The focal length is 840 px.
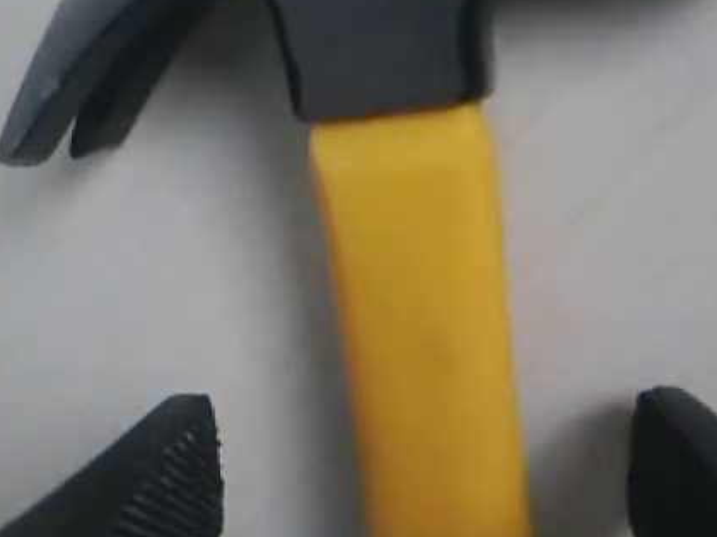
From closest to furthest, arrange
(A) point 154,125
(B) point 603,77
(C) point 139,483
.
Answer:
(C) point 139,483, (B) point 603,77, (A) point 154,125

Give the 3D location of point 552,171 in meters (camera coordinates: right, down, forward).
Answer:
(0.029, -0.014, 0.123)

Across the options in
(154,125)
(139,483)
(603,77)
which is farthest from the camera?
(154,125)

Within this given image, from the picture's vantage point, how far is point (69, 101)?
11.9 centimetres

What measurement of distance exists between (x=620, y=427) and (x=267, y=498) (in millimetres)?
63

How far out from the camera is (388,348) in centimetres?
11.4

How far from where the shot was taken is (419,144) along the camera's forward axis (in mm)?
106

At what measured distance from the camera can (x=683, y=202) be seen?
11.8cm

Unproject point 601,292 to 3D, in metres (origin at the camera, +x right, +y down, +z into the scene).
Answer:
(0.037, 0.004, 0.125)

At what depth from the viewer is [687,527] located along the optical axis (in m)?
0.098

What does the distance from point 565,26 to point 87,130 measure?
0.243 ft

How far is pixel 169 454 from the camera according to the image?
10.1cm

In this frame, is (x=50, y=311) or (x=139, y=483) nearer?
(x=139, y=483)

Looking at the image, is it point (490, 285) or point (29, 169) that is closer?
point (490, 285)

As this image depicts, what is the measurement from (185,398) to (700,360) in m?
0.074

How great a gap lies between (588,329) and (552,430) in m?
0.018

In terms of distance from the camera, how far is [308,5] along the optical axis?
0.104m

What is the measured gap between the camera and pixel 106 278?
151mm

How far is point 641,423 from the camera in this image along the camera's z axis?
113mm

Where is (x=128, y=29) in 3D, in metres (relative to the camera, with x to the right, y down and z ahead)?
(-0.031, -0.032, 0.114)

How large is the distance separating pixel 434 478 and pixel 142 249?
0.065 m

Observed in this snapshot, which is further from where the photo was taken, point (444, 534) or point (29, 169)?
point (29, 169)

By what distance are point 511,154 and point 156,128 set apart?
5.9 centimetres
